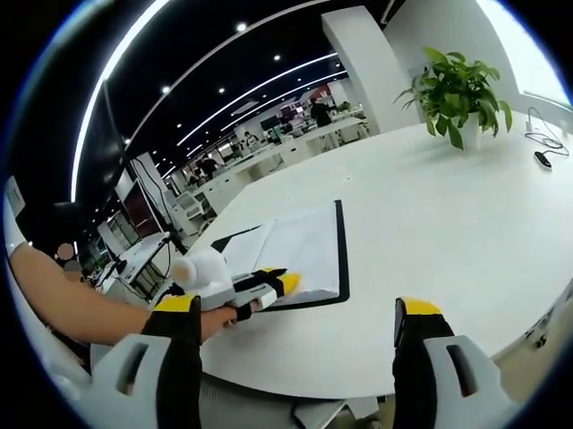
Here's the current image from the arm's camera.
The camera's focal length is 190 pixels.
[request] Taking point [435, 187] as the closer one, how much farther is point [359, 137]?
(1) 404.7 cm
(2) 3328.8 cm
(3) 1649.0 cm
(4) 816.9 cm
[reply] (1)
[request] Ranking point [138, 197] and point [354, 134] by distance from the camera, which comes out farther?
(1) point [138, 197]
(2) point [354, 134]
[reply] (2)
[request] How far back from the lens is point [243, 63]?
(1) 168.7 cm
(2) 94.9 cm
(3) 299.9 cm
(4) 532.9 cm
[reply] (3)
